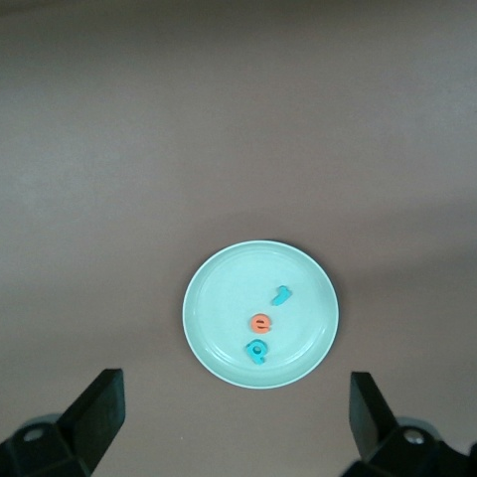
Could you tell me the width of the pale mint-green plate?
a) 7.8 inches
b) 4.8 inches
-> a
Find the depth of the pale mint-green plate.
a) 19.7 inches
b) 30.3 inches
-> a
